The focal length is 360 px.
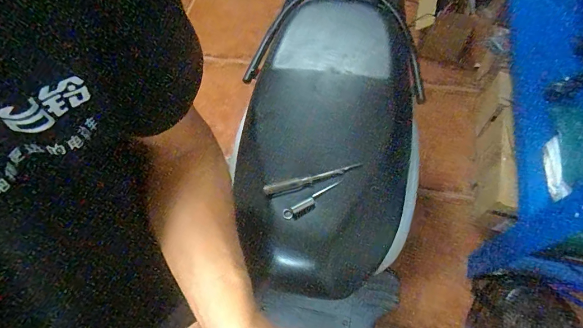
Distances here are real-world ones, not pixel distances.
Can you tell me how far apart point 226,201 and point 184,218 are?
0.136 ft

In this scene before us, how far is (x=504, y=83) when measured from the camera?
4.199 ft

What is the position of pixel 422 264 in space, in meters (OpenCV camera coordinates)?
(0.443, 0.341, 1.222)

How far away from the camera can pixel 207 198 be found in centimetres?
34.1

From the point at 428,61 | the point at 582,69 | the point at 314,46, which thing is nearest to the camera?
the point at 314,46

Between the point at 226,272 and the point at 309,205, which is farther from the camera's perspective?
the point at 309,205

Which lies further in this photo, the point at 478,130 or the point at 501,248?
the point at 478,130

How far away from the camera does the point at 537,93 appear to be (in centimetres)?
114.4

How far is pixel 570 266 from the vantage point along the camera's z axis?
1.054m

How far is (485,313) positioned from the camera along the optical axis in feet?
3.342

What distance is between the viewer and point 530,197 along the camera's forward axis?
109.8cm

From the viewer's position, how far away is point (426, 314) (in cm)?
112.7

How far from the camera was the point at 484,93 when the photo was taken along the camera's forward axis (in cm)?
135.4

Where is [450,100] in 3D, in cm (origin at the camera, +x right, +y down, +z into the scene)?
(66.6, -26.6, 149.8)

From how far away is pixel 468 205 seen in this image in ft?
4.172

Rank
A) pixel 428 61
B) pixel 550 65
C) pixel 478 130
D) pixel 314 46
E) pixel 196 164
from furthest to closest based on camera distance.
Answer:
pixel 428 61 → pixel 478 130 → pixel 550 65 → pixel 314 46 → pixel 196 164

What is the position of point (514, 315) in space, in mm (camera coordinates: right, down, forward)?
(599, 407, 959)

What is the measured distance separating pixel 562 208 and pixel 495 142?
29.2cm

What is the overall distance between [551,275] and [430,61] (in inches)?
36.46

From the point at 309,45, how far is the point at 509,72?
93.9 cm

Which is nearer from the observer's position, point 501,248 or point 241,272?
point 241,272

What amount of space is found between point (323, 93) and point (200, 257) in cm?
44.4

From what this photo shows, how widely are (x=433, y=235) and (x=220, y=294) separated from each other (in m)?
1.114
